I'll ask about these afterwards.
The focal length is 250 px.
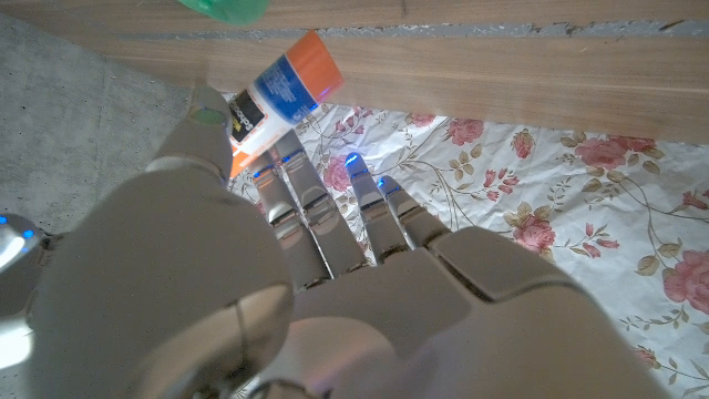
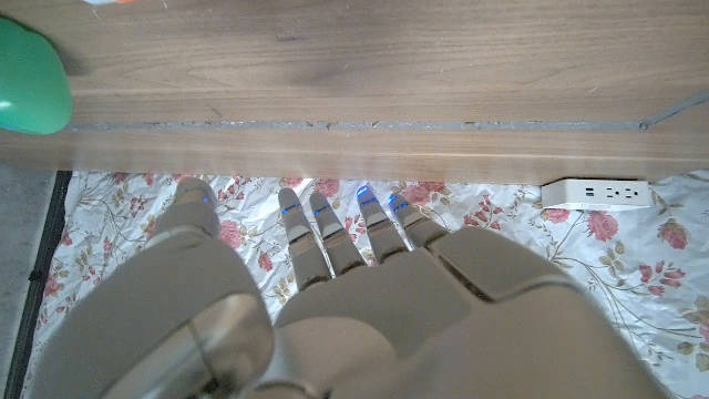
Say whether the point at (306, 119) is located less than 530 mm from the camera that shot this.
yes
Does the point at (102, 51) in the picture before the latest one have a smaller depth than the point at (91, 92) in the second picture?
no
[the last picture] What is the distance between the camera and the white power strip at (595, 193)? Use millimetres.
approximately 450 mm
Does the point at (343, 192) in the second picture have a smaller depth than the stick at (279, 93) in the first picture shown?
no
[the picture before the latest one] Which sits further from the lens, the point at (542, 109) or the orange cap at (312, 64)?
the point at (542, 109)
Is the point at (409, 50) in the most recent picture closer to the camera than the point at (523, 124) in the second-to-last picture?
yes
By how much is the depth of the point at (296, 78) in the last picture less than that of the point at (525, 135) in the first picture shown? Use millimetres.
208 mm
